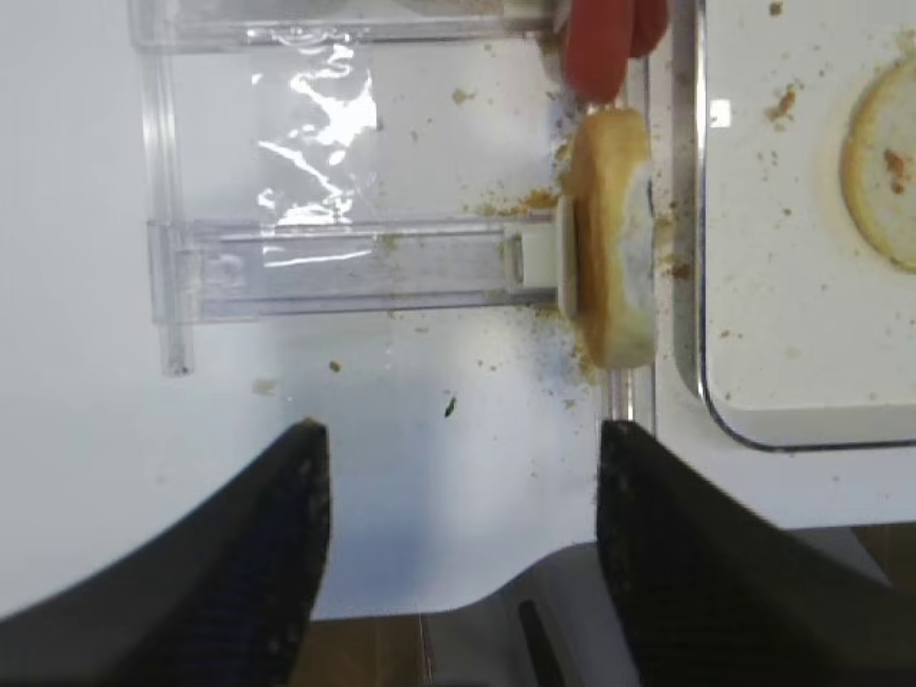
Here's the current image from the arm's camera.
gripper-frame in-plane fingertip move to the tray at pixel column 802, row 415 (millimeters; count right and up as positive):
(135, -70)
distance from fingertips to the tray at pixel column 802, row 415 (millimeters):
206
